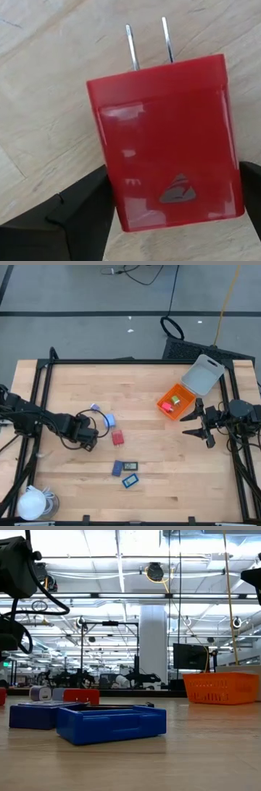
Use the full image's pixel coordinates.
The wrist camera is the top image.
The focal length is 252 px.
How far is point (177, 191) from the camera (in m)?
0.084
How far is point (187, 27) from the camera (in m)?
0.101
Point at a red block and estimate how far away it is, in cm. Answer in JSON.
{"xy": [168, 145], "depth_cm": 8.2}
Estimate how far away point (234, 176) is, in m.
0.083
